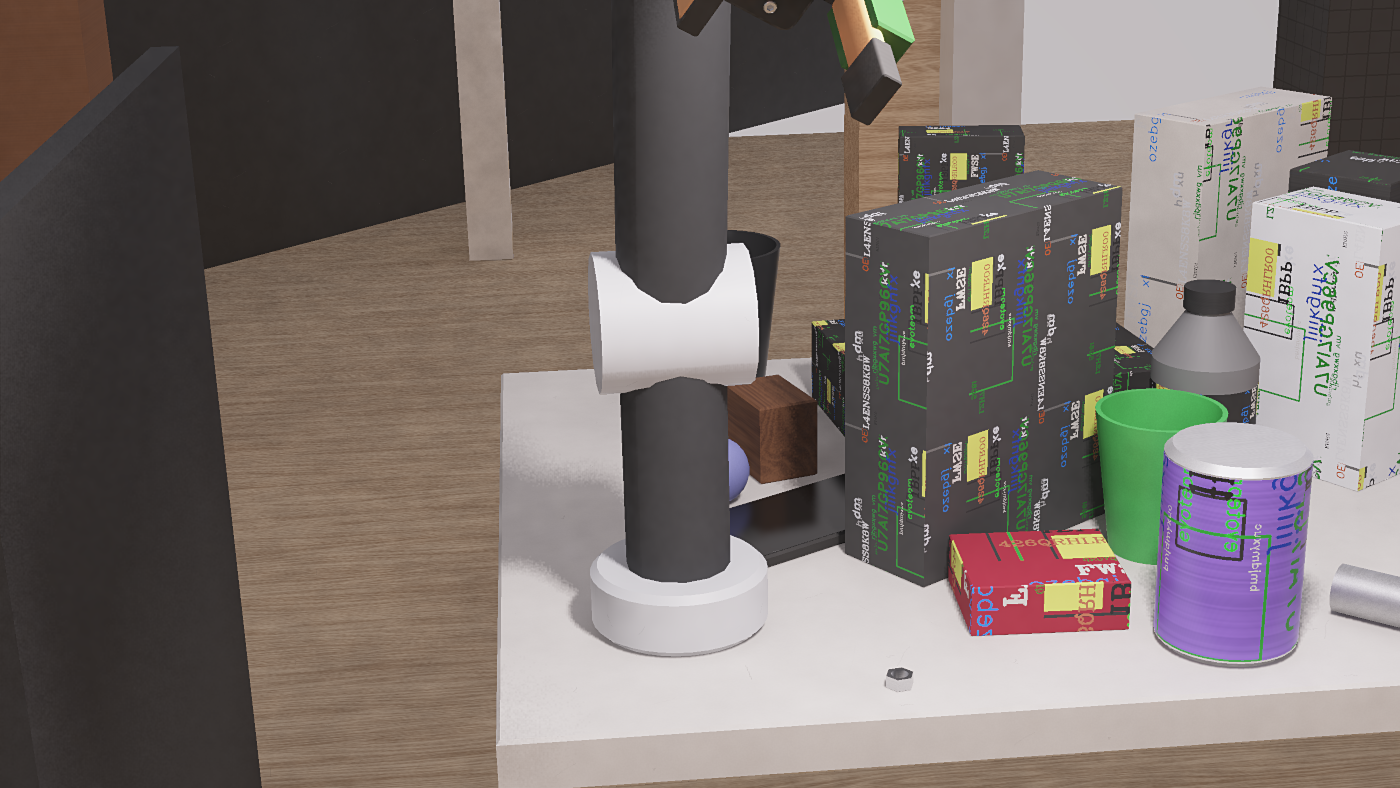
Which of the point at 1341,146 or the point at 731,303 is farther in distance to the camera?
the point at 1341,146

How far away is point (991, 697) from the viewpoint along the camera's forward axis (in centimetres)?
97.1

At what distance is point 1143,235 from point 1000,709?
1.741 feet

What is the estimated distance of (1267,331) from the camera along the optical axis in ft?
4.067

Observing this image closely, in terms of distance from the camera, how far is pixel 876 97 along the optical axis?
642mm

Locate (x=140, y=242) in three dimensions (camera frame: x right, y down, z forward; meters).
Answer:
(-0.351, -0.095, 1.213)

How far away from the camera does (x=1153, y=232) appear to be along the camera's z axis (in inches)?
54.25

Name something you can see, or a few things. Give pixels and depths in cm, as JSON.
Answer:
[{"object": "nut", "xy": [899, 679], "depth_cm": 97.7}, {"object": "can", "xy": [1232, 543], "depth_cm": 97.0}]

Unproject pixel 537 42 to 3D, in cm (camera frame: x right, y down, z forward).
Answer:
(-43.0, -93.0, 512.0)

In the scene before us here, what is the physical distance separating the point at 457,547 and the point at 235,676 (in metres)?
1.435

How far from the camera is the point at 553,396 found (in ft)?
4.664

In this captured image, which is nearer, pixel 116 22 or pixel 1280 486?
pixel 1280 486

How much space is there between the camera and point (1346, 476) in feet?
3.990

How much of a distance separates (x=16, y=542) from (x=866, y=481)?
465 millimetres

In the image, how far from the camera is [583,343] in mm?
3862

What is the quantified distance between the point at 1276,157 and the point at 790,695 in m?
0.633

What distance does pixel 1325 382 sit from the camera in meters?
1.213

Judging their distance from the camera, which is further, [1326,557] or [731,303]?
[1326,557]
